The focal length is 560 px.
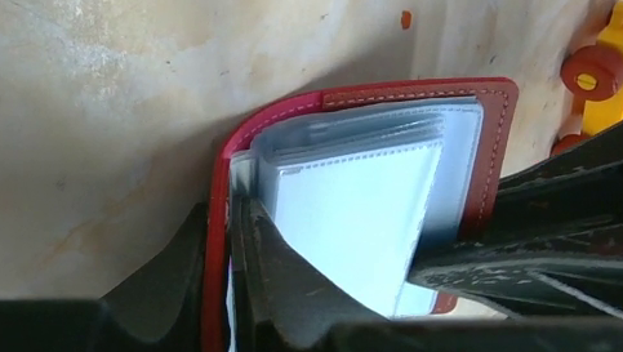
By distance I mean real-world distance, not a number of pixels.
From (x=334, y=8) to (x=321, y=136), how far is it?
0.117 feet

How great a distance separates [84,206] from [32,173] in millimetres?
16

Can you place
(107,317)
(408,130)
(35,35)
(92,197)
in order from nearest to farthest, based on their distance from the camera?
(107,317) < (35,35) < (92,197) < (408,130)

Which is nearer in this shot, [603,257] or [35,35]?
[35,35]

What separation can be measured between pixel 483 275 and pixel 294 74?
0.09 meters

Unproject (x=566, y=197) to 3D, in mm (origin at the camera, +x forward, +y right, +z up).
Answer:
(195, 81, -7)

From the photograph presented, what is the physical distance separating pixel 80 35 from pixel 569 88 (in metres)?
0.27

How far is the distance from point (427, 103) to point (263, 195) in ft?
0.18

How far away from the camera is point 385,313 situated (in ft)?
0.65

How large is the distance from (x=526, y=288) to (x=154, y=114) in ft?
0.46

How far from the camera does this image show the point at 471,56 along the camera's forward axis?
0.742ft

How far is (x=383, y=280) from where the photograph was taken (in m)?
0.19

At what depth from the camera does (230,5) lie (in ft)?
0.42

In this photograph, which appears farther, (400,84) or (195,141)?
(400,84)

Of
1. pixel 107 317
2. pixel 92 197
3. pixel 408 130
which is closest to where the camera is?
pixel 107 317

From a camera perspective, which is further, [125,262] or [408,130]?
[408,130]

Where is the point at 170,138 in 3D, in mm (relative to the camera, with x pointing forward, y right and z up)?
(132, -34, 9)

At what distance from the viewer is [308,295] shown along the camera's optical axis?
0.09 m

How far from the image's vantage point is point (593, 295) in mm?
192

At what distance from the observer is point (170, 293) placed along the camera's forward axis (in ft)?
0.29

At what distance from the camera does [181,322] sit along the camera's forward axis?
2.99 inches

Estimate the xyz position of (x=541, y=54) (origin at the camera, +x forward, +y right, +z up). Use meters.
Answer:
(0.276, 0.106, 0.057)

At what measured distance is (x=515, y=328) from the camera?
3.8cm
